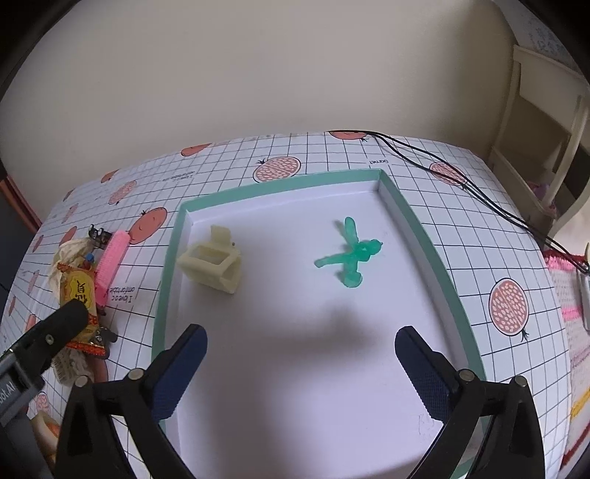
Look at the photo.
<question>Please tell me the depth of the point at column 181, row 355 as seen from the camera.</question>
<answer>about 0.075 m</answer>
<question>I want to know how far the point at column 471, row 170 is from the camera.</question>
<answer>about 0.279 m</answer>
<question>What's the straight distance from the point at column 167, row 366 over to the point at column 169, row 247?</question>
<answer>about 0.155 m</answer>
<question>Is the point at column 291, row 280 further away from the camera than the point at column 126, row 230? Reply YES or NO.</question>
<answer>NO</answer>
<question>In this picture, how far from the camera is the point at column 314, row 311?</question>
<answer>about 0.175 m</answer>
